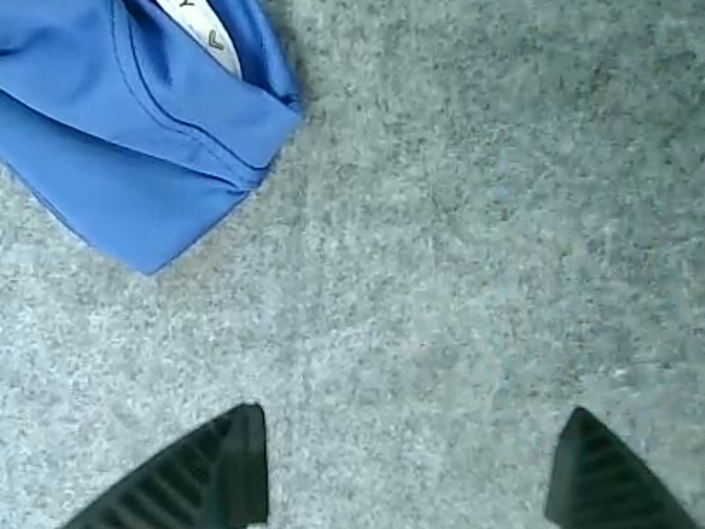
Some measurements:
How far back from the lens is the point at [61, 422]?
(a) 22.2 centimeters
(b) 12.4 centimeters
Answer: a
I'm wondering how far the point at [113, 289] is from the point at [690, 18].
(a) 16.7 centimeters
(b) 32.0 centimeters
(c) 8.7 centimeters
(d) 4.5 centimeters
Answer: a
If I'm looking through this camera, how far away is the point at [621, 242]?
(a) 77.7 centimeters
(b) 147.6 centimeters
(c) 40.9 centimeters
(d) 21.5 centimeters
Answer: d
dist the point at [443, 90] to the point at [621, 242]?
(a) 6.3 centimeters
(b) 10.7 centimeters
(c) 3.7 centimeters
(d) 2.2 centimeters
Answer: a
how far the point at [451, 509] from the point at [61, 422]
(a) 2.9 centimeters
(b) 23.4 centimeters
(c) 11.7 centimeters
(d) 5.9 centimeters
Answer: c
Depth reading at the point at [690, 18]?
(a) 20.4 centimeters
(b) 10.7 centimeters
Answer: a
